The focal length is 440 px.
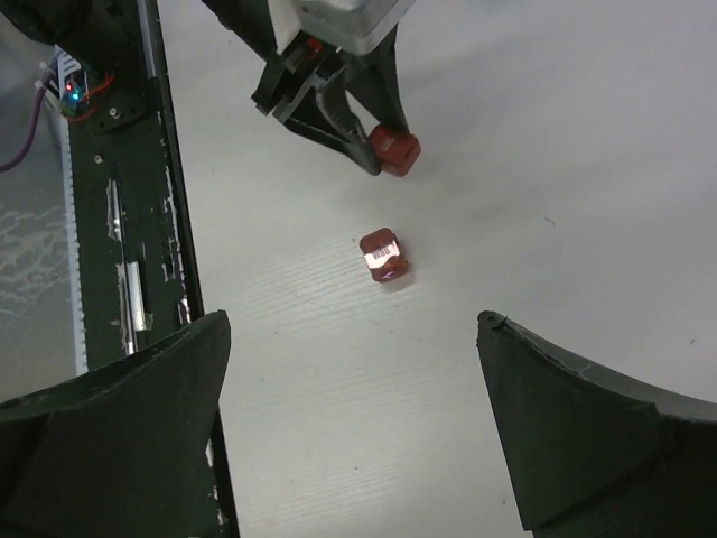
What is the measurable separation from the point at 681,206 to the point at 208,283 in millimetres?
390

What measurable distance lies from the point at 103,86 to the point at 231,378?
0.356 meters

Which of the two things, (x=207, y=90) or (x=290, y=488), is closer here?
(x=290, y=488)

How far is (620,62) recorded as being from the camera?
0.356 meters

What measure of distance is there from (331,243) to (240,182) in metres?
0.115

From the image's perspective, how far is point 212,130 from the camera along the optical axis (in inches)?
17.44

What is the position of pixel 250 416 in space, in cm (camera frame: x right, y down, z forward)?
(-9.0, 12.1, 36.3)

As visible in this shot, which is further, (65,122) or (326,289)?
(65,122)

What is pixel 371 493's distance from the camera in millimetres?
326

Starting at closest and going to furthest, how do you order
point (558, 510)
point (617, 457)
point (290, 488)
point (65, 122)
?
point (617, 457) < point (558, 510) < point (290, 488) < point (65, 122)

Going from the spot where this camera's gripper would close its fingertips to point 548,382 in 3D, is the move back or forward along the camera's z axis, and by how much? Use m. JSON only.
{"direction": "back", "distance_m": 0.054}

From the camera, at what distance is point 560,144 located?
35.3 cm

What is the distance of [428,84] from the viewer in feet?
1.295

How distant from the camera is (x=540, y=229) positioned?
0.341m

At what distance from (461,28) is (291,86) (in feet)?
0.743

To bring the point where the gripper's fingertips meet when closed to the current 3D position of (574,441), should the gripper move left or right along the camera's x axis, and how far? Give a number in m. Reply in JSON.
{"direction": "right", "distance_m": 0.044}

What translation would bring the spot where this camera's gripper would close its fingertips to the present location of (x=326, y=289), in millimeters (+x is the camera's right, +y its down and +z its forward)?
(-25, 0, 223)

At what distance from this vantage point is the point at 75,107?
485mm

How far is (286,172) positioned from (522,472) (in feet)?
1.148

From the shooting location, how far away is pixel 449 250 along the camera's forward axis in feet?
1.163

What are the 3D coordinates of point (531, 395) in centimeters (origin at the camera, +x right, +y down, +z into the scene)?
(4.1, 3.0, 10.4)

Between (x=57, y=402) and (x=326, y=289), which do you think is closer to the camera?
(x=57, y=402)

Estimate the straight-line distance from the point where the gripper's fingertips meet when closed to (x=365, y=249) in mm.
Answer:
202

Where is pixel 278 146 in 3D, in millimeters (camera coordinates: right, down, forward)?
(-77, -119, 419)

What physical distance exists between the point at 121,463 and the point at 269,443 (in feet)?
0.966

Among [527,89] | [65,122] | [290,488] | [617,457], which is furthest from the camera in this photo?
[65,122]

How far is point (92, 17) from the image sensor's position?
0.432 meters
